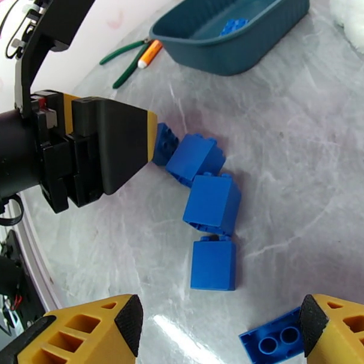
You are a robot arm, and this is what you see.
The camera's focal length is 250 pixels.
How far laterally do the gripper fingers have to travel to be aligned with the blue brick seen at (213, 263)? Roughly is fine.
Taken left-right from the claw, the blue brick seen at (213, 263) is located 6 mm to the left.
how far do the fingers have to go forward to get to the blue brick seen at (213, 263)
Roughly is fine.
The approach-axis offset between the TCP and the blue brick seen at (213, 263) is 79 mm.
